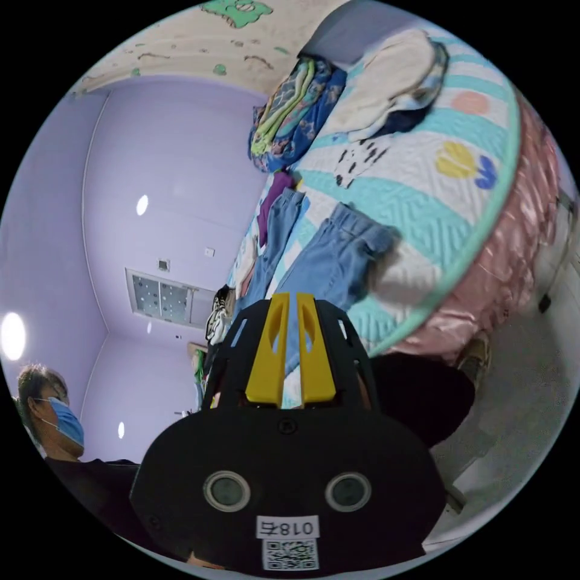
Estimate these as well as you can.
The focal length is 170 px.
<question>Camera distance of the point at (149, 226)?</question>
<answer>5.3 feet.</answer>
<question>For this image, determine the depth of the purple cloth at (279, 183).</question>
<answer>2.3 feet.</answer>
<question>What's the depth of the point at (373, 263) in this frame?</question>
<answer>0.7 feet.</answer>
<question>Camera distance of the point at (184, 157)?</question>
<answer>4.2 feet.</answer>
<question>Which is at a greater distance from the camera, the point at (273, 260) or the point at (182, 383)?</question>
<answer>The point at (182, 383).</answer>
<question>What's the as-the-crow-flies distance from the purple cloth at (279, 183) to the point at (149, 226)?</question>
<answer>6.5 feet.</answer>
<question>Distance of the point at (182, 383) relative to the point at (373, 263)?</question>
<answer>13.0 feet.</answer>
